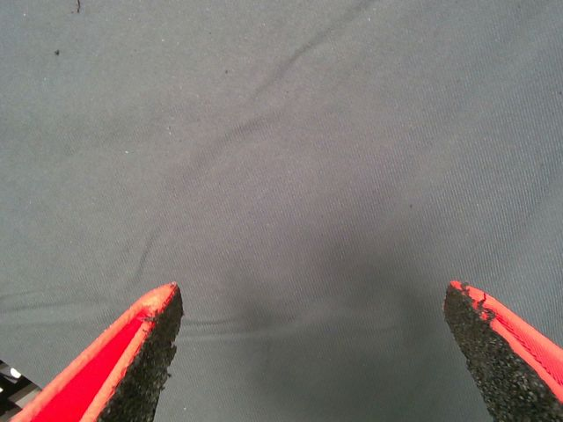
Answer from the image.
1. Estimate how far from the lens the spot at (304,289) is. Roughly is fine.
16 cm
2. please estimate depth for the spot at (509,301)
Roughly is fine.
15 cm
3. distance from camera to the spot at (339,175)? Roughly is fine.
15 cm
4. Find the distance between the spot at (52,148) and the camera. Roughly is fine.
16 cm
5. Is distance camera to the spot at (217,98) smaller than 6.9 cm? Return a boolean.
false
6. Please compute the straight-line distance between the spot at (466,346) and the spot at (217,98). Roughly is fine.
14 cm
